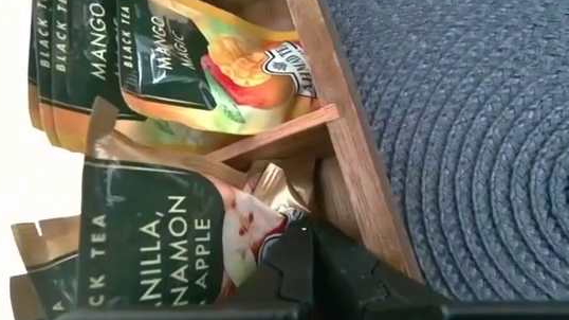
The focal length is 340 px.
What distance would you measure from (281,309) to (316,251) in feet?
0.175

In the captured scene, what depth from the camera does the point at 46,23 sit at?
8.8 cm

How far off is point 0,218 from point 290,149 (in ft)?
0.577

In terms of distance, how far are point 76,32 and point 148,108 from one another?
0.028 meters

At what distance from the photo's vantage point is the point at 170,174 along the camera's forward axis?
3.15 inches

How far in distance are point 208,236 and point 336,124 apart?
4.4cm

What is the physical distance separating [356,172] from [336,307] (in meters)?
0.033

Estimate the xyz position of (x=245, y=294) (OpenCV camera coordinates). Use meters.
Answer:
(-0.007, 0.024, 0.061)

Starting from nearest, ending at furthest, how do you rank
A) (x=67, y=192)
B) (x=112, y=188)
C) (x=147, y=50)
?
1. (x=112, y=188)
2. (x=147, y=50)
3. (x=67, y=192)

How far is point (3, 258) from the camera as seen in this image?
176 millimetres

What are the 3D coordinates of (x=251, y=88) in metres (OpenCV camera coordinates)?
(-0.010, -0.021, 0.104)

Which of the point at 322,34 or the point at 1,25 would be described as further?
the point at 1,25

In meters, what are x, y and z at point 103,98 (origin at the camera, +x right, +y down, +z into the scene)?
(-0.047, -0.016, 0.087)

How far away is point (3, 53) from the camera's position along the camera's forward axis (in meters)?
0.187

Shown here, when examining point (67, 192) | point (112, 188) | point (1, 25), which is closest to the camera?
point (112, 188)

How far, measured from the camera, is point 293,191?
0.336 feet

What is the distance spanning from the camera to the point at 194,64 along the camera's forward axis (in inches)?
4.00

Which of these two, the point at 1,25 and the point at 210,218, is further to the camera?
the point at 1,25

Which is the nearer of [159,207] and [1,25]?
[159,207]

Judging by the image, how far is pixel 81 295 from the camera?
0.067m

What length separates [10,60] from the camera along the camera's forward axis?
184mm

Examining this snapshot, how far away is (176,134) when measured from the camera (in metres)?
0.098

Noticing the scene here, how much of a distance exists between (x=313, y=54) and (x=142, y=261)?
2.71 inches
